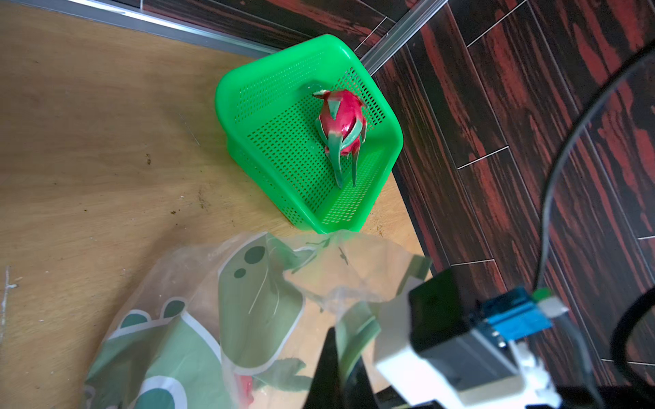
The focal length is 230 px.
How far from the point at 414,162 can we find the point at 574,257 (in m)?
0.377

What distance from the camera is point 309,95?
49.6 cm

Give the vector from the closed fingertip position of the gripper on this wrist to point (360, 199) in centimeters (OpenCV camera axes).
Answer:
(4.5, -6.3, 31.0)

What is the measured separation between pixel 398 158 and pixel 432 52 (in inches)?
9.86

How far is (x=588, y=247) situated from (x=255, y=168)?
626 millimetres

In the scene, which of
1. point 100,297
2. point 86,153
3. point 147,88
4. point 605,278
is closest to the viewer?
point 100,297

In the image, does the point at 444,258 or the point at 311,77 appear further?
the point at 444,258

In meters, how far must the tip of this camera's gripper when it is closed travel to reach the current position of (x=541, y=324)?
0.079

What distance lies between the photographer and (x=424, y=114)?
589mm

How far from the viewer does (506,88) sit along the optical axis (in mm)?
473

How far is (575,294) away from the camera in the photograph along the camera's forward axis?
47.0 centimetres

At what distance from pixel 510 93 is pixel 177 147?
0.611 m

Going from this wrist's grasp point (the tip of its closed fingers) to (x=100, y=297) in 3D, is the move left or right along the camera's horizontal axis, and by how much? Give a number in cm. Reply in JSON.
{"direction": "left", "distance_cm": 23.4}

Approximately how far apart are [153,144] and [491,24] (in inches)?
25.19

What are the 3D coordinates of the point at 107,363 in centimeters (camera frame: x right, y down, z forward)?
(-20.4, 13.1, 20.5)

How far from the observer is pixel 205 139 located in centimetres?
33.7

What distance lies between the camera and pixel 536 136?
0.459 meters

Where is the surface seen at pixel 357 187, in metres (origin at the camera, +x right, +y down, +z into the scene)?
(0.042, -0.035, 0.448)

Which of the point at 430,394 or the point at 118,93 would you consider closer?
the point at 430,394

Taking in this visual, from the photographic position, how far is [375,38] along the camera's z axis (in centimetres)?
58.4

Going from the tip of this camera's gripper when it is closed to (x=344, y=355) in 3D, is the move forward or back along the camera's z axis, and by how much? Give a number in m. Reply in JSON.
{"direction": "back", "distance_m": 0.018}

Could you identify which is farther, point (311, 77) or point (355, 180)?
point (311, 77)

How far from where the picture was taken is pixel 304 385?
160 millimetres

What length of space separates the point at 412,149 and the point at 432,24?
0.888 ft

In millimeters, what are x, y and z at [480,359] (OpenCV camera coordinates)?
(54, 53, 86)

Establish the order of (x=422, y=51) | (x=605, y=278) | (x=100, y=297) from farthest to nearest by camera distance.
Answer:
(x=422, y=51), (x=605, y=278), (x=100, y=297)

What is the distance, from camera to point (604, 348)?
1.506 ft
